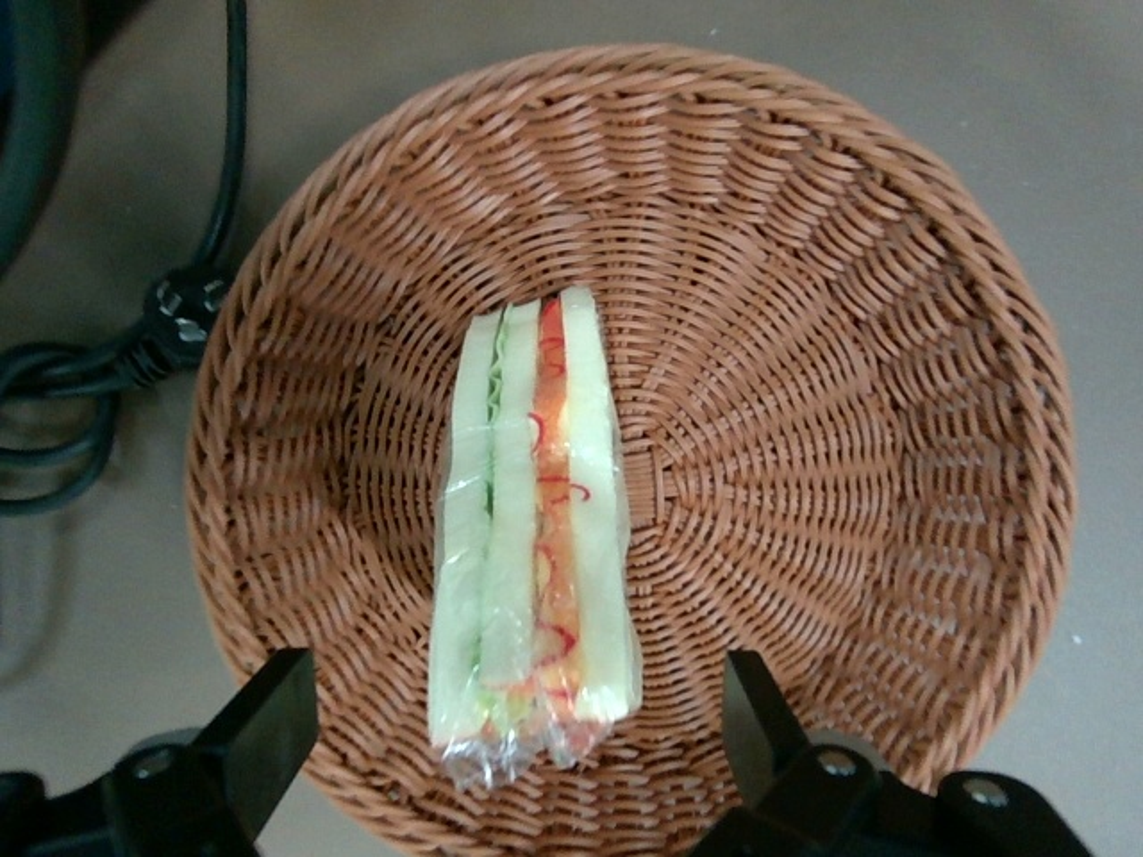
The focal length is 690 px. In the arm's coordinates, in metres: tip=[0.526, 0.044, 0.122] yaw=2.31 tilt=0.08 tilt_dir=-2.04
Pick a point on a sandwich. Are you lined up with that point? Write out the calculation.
Sandwich: at (533, 545)
Going straight down, the gripper lands at: (525, 658)
Error right in the image ≈ 0.000 m
Error up in the image ≈ 0.021 m
Image right, in the arm's axes = (cos(yaw), sin(yaw)) = (cos(2.31), sin(2.31)) = (-0.674, 0.739)
Image up, in the arm's axes = (-sin(yaw), cos(yaw)) = (-0.739, -0.674)
Move = error right × image right + error up × image up = 0.000 × (-0.674, 0.739) + 0.021 × (-0.739, -0.674) = (-0.016, -0.014) m
Target = tip + move = (0.526, 0.044) + (-0.016, -0.014) = (0.510, 0.030) m
Distance to move = √((-0.016)² + (-0.014)²) = 0.021 m
Lined up (within 0.02 m)? 0.021 ≥ 0.02, so no
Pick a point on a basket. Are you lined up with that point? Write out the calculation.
Basket: at (858, 357)
Going straight down, the gripper lands at: (525, 658)
Error right in the image ≈ 0.117 m
Error up in the image ≈ 0.072 m
Image right, in the arm's axes = (cos(yaw), sin(yaw)) = (cos(2.31), sin(2.31)) = (-0.674, 0.739)
Image up, in the arm's axes = (-sin(yaw), cos(yaw)) = (-0.739, -0.674)
Move = error right × image right + error up × image up = 0.117 × (-0.674, 0.739) + 0.072 × (-0.739, -0.674) = (-0.132, 0.038) m
Target = tip + move = (0.526, 0.044) + (-0.132, 0.038) = (0.394, 0.082) m
Distance to move = √((-0.132)² + 0.038²) = 0.137 m
Lined up (within 0.02 m)? 0.137 ≥ 0.02, so no
